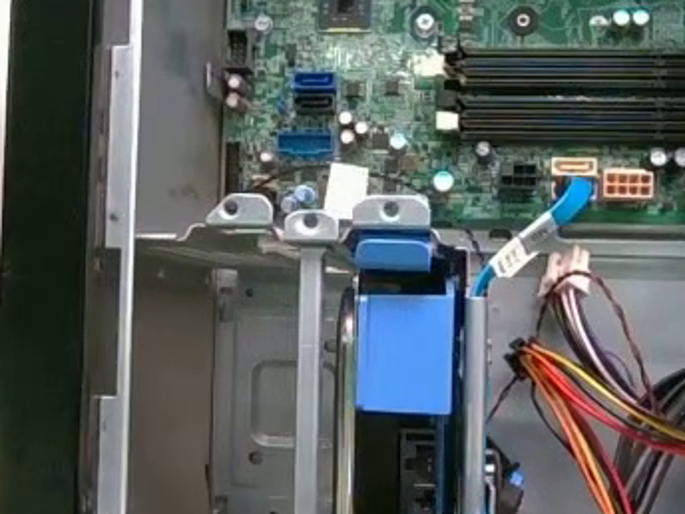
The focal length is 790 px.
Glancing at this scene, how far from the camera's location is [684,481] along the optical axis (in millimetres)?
316

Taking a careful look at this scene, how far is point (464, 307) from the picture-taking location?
0.618 ft

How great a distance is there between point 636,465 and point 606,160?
0.398ft

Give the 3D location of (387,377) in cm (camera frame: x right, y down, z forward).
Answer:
(1.0, 2.8, 17.9)

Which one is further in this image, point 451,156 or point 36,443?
point 451,156

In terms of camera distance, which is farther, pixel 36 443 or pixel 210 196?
pixel 210 196

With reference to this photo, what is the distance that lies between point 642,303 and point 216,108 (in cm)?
19.3

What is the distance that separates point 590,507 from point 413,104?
0.182 metres

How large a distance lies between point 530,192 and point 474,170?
24 mm

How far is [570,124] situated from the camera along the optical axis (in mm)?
314

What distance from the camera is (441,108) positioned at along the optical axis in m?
0.308

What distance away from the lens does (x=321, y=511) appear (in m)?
0.184

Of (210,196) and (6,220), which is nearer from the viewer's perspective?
(6,220)

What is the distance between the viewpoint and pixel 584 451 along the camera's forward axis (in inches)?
10.04

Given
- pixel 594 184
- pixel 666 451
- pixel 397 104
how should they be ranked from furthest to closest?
pixel 397 104
pixel 594 184
pixel 666 451

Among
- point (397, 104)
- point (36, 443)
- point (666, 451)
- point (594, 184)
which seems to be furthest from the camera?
point (397, 104)

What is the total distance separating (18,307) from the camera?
0.567ft

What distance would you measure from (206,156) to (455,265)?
15.9 cm

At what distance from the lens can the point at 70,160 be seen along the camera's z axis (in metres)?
0.174

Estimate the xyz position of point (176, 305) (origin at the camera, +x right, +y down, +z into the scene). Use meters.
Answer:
(-0.060, 0.018, 0.288)

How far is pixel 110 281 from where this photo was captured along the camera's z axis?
7.03 inches

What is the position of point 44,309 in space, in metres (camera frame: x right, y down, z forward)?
(-0.065, 0.012, 0.172)

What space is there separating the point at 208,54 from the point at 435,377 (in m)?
0.193
